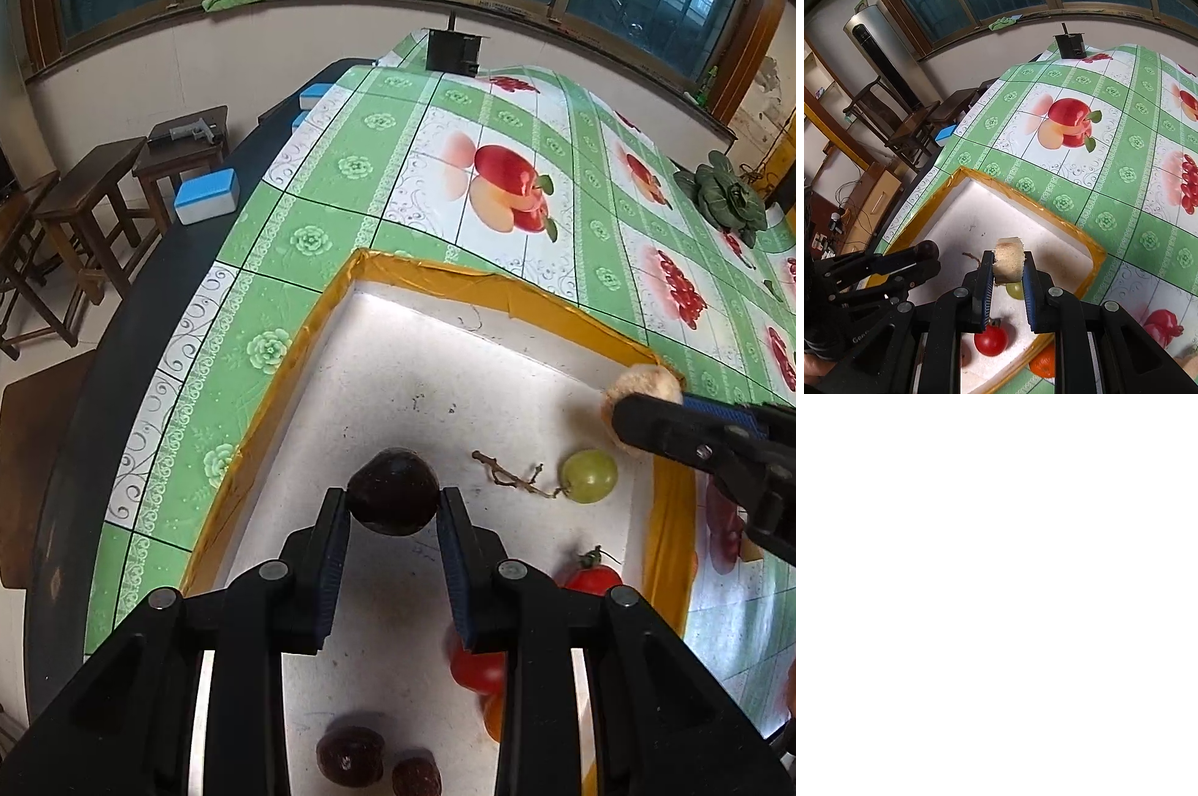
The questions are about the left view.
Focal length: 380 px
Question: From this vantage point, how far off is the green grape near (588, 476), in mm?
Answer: Its depth is about 152 millimetres.

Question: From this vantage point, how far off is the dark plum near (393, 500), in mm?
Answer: Its depth is about 113 millimetres.

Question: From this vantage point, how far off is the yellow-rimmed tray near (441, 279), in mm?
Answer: Its depth is about 166 millimetres.

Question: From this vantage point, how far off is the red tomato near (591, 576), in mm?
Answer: Its depth is about 131 millimetres.

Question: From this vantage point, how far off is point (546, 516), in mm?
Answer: Its depth is about 162 millimetres.

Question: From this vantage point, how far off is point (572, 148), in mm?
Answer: Its depth is about 280 millimetres.

